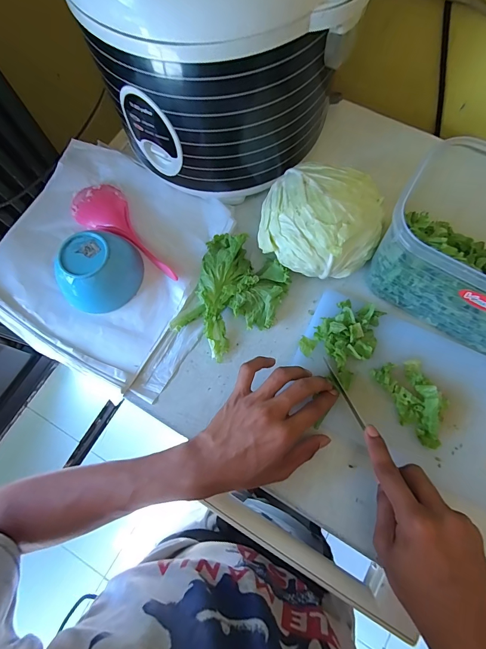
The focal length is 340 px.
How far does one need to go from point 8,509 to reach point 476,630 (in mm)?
393

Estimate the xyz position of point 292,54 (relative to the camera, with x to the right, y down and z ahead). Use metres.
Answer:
(0.042, -0.229, 0.287)

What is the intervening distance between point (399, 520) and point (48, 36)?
93.5 centimetres

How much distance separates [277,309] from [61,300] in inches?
10.39

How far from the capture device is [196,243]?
1.367ft

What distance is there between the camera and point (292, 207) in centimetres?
35.6

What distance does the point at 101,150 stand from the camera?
1.480 feet

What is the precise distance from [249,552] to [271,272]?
303 mm

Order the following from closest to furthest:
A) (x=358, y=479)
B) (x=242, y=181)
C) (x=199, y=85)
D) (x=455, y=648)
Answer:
(x=455, y=648), (x=199, y=85), (x=358, y=479), (x=242, y=181)

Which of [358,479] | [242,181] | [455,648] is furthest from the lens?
[242,181]

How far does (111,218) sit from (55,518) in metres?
0.33

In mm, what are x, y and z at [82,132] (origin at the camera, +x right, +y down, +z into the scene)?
(-280, -334, 591)

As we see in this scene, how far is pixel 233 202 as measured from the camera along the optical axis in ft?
1.43

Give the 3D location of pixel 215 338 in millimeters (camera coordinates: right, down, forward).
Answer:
(-31, 16, 382)

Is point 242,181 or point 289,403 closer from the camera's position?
point 289,403

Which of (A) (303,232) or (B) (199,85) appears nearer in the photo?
(B) (199,85)

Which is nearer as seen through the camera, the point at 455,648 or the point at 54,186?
the point at 455,648

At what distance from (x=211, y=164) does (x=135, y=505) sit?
355mm

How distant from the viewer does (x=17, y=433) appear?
4.399 ft

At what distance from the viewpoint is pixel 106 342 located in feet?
1.30

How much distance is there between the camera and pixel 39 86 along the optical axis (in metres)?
0.68

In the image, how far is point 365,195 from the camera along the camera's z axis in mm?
359

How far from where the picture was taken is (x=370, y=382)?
36.2cm
